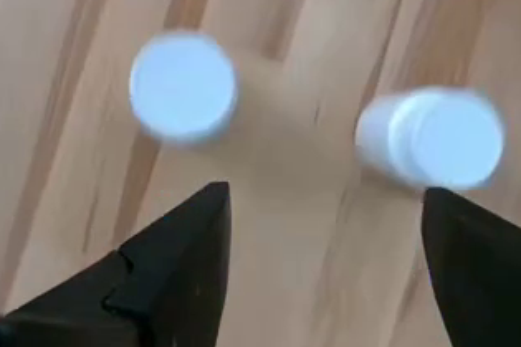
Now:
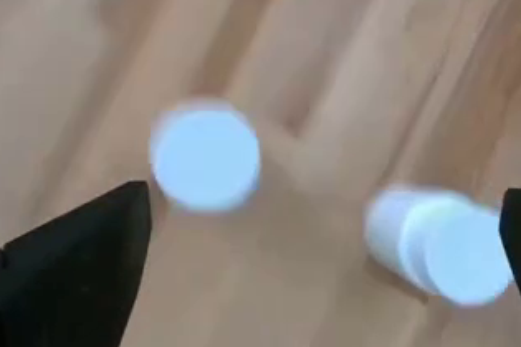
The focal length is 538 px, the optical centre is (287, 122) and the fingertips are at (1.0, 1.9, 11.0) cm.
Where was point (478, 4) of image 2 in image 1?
out of view
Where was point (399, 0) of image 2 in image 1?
out of view
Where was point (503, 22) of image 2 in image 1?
out of view
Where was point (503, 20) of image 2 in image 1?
out of view
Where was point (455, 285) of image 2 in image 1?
[447, 172]
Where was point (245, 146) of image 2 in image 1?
[221, 74]
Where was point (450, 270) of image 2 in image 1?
[442, 159]
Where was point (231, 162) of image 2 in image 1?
[210, 92]
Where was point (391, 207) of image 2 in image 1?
[377, 116]
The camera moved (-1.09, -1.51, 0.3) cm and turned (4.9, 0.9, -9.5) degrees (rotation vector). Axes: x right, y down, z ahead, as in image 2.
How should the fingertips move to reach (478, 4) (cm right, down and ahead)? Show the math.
Match in image 1: out of view, so can't triangulate
Depth by eye ≈ 27.7 cm
Right of the camera = (x − centre x) × depth ÷ focal length = (478 − 287) × 27.7 ÷ 538 = 9.8 cm
Down from the camera = (y − centre y) × depth ÷ focal length = (4 − 122) × 27.7 ÷ 538 = -6.1 cm
Offset = (right, down, depth) − fingertips = (9.8, -6.1, 27.7) − (1.0, 1.9, 11.0) = (8.8, -8.0, 16.7) cm
Would closing now pinch that exact spot? no
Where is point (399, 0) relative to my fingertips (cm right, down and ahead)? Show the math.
Match in image 1: out of view, so can't triangulate
Depth by eye ≈ 27.0 cm
Right of the camera = (x − centre x) × depth ÷ focal length = (399 − 287) × 27.0 ÷ 538 = 5.6 cm
Down from the camera = (y − centre y) × depth ÷ focal length = (0 − 122) × 27.0 ÷ 538 = -6.1 cm
Offset = (right, down, depth) − fingertips = (5.6, -6.1, 27.0) − (1.0, 1.9, 11.0) = (4.6, -8.0, 16.0) cm
Would closing now pinch that exact spot? no
